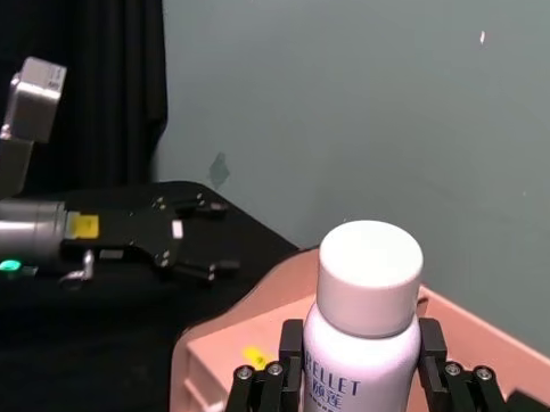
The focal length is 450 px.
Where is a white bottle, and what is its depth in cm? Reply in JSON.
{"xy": [361, 324], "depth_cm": 13.4}
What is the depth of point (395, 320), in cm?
13.6
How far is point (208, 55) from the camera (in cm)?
85.5
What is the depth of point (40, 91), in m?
0.275
